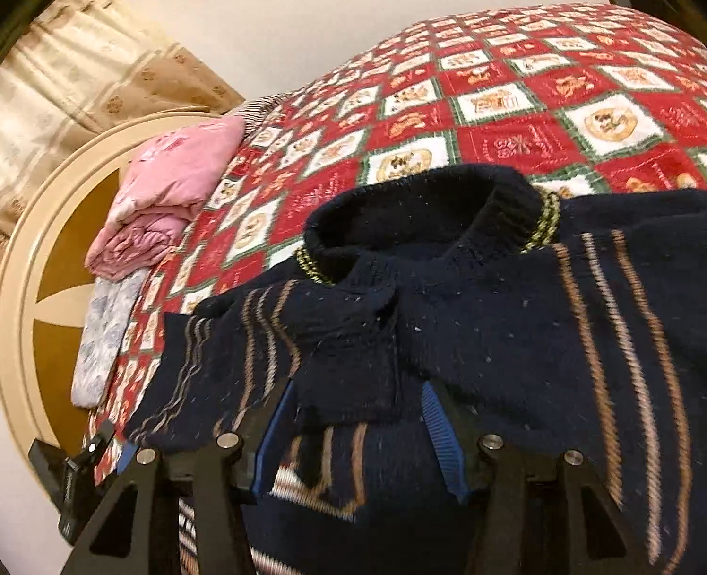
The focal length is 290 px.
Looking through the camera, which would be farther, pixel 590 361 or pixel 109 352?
pixel 109 352

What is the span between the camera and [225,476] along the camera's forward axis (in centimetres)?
5.9

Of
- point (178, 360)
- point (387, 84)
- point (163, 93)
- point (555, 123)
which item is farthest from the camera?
point (163, 93)

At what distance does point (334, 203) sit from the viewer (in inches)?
7.31

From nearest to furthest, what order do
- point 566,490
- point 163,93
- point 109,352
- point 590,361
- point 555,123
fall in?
point 566,490 → point 590,361 → point 555,123 → point 109,352 → point 163,93

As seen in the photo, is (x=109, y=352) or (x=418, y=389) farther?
(x=109, y=352)

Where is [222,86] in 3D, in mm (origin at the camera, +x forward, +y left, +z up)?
(1187, 708, 1105)

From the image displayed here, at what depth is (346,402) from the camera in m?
0.130

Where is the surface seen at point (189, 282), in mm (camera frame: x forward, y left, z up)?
(388, 245, 11)

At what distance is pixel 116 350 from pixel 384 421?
0.712 meters

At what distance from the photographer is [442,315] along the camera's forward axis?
13.5 centimetres

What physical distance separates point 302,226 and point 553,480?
264mm

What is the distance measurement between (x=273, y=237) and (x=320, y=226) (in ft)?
0.390

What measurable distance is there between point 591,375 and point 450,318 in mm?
72

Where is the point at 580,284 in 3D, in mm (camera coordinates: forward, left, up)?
(99, -99, 3)

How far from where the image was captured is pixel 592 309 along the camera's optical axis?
92 mm

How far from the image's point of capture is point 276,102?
97.2 centimetres

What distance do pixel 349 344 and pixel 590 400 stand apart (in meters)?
0.116

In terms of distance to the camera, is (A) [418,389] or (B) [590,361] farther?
(A) [418,389]

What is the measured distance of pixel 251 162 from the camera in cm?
55.6

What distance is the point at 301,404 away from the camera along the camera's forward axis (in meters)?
0.139

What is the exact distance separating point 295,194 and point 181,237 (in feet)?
1.372

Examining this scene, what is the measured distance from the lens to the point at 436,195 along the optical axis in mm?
155
